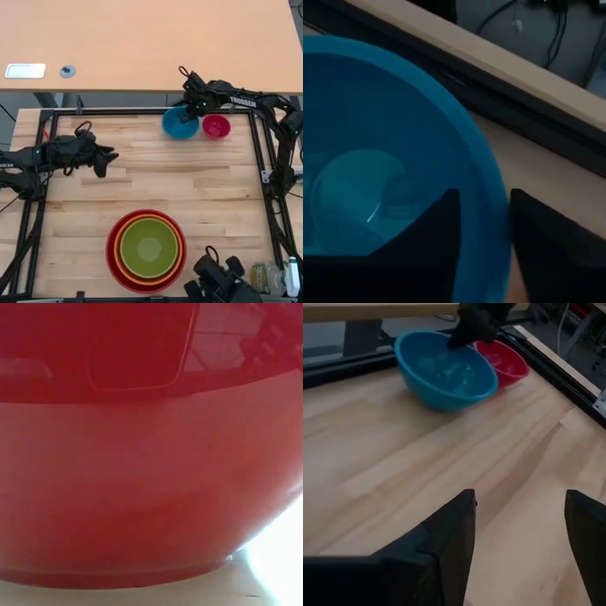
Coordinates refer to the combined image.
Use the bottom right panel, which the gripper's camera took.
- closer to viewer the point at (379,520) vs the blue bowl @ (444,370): point at (379,520)
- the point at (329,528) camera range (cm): 27.3
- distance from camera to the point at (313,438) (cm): 32.7
